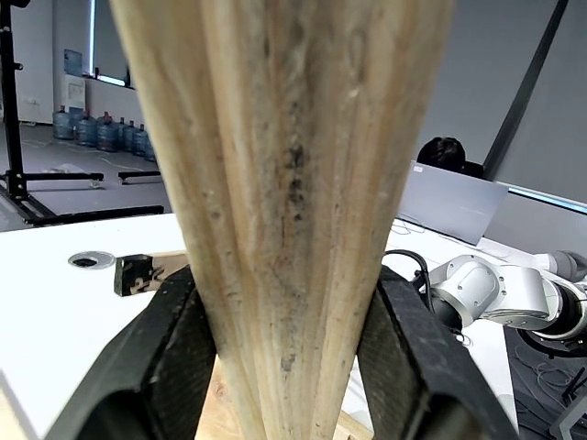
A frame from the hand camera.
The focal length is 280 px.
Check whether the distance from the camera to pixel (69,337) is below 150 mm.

No

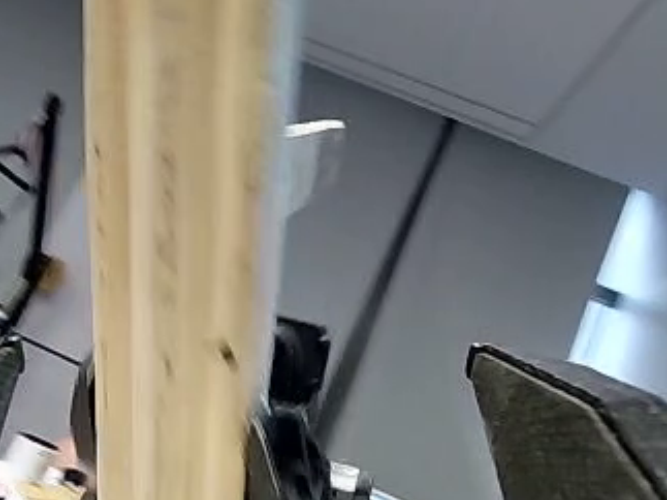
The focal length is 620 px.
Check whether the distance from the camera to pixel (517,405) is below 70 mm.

No

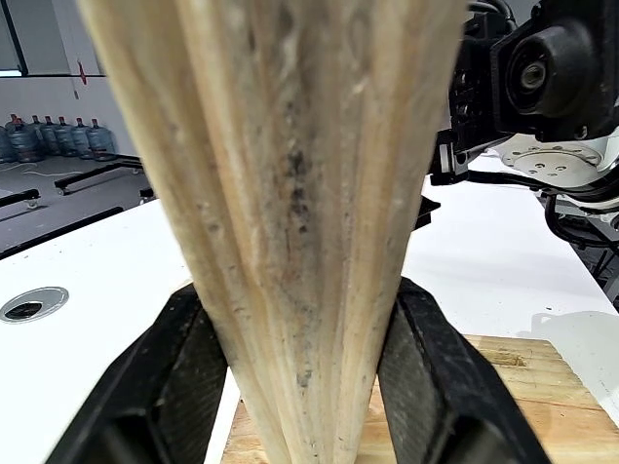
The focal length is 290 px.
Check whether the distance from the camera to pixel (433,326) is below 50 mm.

No

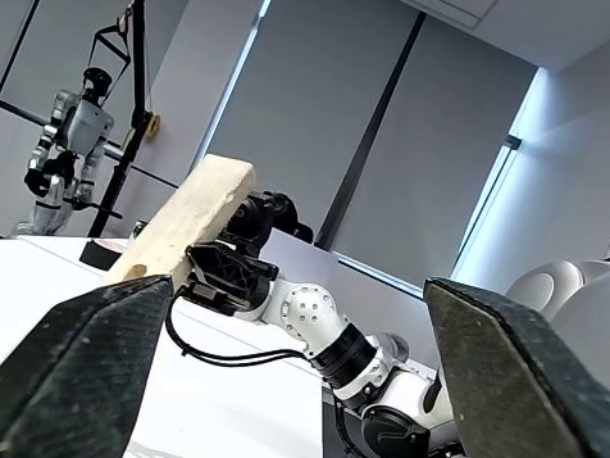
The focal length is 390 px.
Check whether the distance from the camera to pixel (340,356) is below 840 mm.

Yes

